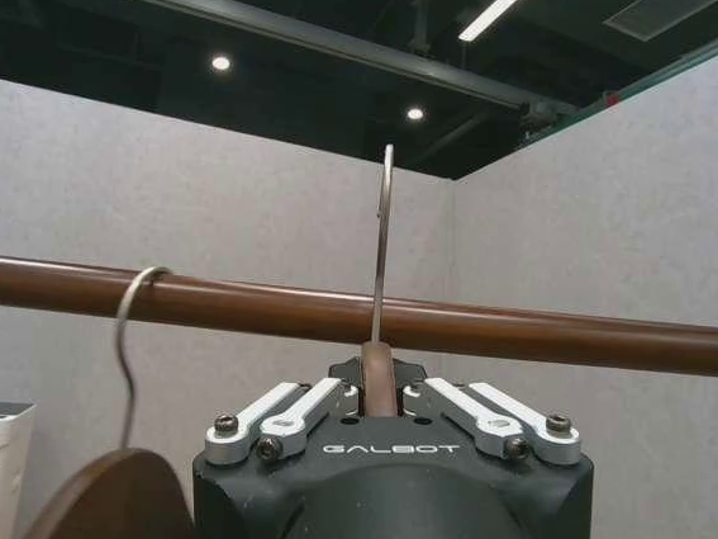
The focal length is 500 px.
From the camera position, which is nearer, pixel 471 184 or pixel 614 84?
pixel 471 184

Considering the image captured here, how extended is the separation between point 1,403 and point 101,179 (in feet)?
2.861

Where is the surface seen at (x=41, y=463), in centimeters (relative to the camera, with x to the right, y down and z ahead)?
(-113.2, 69.1, 174.8)

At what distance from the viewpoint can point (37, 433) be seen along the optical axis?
175.2cm

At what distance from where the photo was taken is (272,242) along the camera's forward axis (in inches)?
83.56

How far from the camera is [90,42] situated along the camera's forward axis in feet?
15.757

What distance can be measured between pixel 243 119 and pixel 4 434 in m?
4.310

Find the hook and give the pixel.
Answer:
(383, 237)

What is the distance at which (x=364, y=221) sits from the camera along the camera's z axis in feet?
7.496

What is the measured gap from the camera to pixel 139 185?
6.444 ft

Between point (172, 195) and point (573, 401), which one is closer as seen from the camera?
point (573, 401)

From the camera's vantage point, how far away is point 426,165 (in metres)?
6.291

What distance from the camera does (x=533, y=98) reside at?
14.434ft

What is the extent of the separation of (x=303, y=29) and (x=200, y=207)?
87.58 inches

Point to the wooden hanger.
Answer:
(379, 377)

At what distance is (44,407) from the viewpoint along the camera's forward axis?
5.795 feet

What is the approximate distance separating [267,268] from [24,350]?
937 mm

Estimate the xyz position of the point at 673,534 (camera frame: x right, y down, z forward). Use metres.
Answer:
(0.760, 0.641, 1.218)

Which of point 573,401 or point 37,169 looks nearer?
point 573,401

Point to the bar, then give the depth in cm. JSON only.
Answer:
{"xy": [457, 326], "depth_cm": 20.3}
